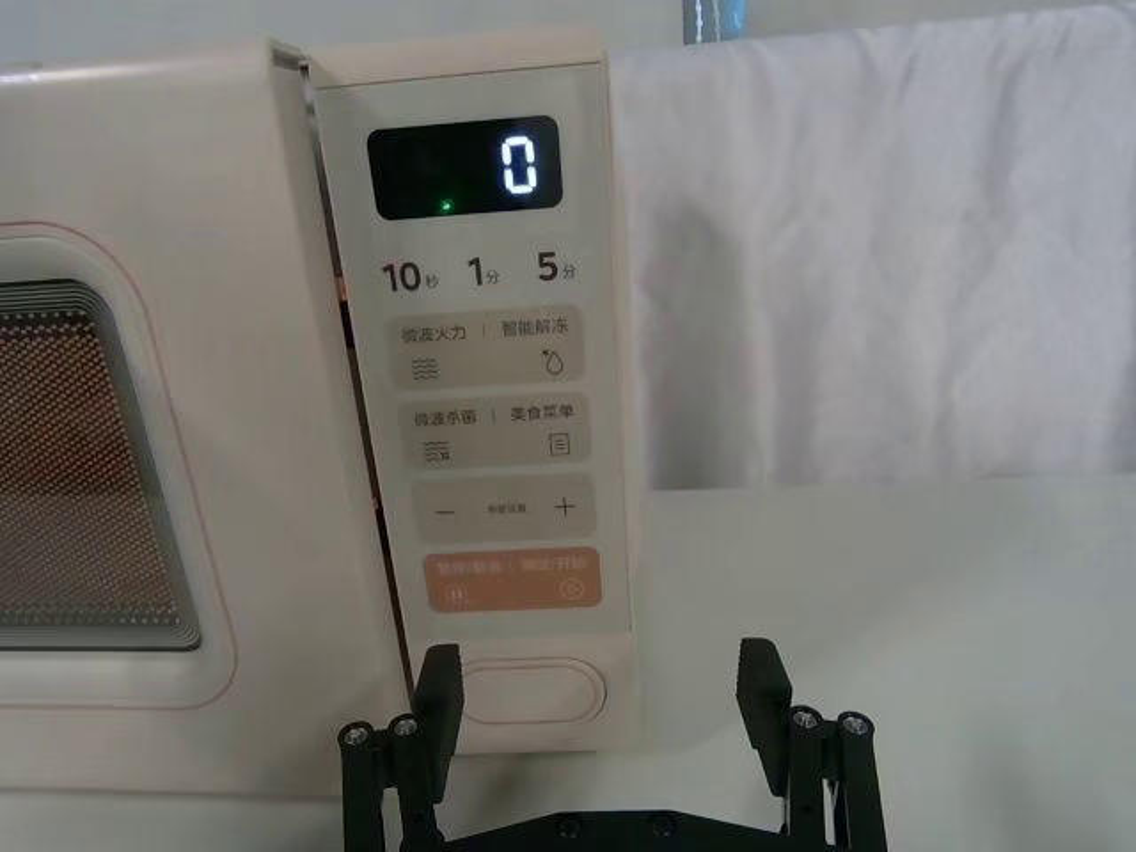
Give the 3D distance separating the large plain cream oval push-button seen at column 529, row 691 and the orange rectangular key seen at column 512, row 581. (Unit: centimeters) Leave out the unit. 5
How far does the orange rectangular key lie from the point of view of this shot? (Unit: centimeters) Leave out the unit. 23
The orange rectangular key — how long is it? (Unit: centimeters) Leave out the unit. 6
